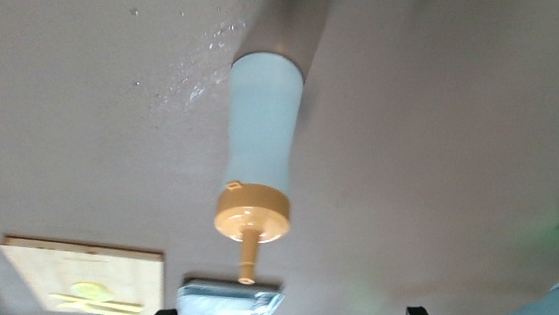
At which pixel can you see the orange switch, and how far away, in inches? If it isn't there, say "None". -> None
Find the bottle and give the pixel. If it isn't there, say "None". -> x=260, y=132
